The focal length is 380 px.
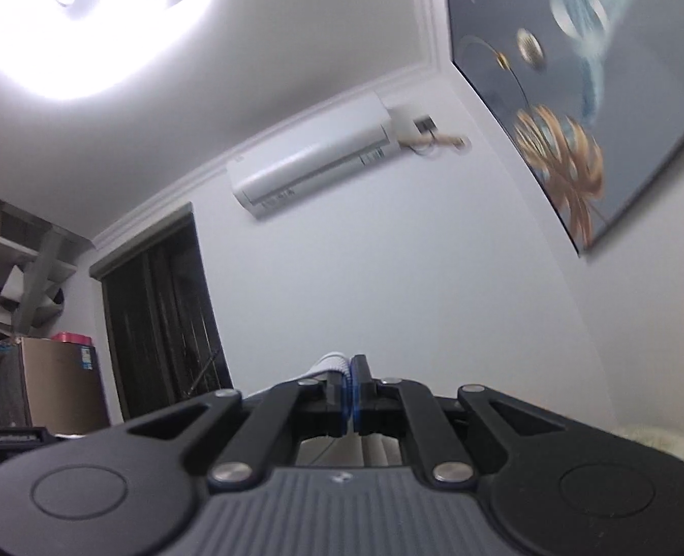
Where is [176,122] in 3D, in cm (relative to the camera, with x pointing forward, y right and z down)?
(161.4, -81.4, -75.9)

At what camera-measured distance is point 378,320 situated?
1.60m

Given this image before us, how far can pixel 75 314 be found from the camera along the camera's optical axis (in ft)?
7.05

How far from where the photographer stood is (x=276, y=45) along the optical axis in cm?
141.2

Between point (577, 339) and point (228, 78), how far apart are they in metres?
1.90

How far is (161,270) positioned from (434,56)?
1.97 metres

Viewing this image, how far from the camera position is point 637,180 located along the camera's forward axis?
0.66 meters

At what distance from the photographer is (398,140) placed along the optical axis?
1.70m

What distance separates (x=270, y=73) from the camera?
5.090 feet

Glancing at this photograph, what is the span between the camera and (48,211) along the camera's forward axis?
1.72 m

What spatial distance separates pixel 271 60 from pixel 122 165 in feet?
3.18

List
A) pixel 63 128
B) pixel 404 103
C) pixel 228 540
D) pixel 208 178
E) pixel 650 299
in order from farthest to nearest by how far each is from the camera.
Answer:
pixel 208 178 → pixel 404 103 → pixel 63 128 → pixel 650 299 → pixel 228 540

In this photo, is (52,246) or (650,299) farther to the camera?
(52,246)

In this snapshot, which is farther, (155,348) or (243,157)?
(155,348)

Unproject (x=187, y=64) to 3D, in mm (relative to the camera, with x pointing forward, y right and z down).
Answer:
(1318, -657, -904)

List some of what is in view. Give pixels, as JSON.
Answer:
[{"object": "white ribbed garment", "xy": [333, 361]}]

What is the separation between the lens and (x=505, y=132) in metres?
1.32

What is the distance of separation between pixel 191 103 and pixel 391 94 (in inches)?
40.38
